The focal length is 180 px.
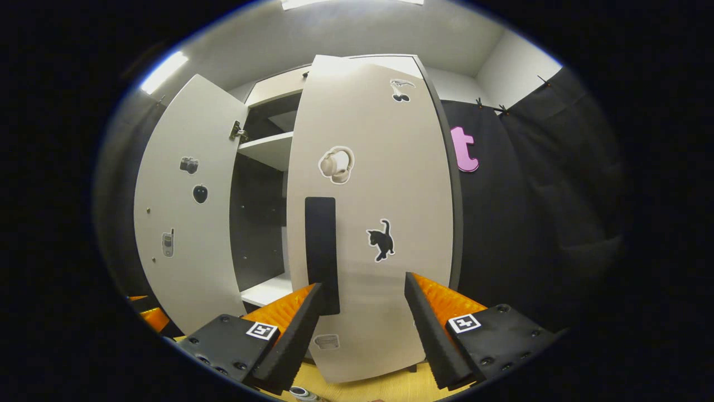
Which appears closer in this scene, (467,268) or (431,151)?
(431,151)

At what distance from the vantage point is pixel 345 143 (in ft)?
0.882

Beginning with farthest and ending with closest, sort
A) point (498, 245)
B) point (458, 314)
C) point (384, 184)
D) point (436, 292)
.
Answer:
point (498, 245)
point (384, 184)
point (436, 292)
point (458, 314)

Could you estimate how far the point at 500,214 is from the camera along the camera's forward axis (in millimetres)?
723

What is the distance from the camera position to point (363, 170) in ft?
0.870

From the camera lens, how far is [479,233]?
0.758m

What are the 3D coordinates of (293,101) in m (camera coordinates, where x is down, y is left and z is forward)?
(-0.331, 0.183, 0.402)

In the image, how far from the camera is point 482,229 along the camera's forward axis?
754 millimetres

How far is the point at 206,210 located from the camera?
0.284 metres

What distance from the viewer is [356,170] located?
0.868 feet

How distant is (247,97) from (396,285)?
0.658 m

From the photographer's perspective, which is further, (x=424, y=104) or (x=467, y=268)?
(x=467, y=268)

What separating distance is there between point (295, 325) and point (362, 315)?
20.9 cm

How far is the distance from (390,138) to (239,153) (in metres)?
0.404

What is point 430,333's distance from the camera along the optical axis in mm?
68

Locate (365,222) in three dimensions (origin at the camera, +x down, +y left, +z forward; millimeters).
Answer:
(28, -11, 257)

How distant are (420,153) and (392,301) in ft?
0.900

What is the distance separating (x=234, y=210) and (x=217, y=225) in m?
0.080

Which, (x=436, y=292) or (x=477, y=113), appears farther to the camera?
(x=477, y=113)

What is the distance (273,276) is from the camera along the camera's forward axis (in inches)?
22.14

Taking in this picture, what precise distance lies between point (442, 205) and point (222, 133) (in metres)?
0.502

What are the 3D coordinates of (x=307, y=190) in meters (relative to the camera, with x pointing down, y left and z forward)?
(-0.024, 0.074, 0.256)

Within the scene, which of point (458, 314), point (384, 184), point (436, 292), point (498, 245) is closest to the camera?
point (458, 314)
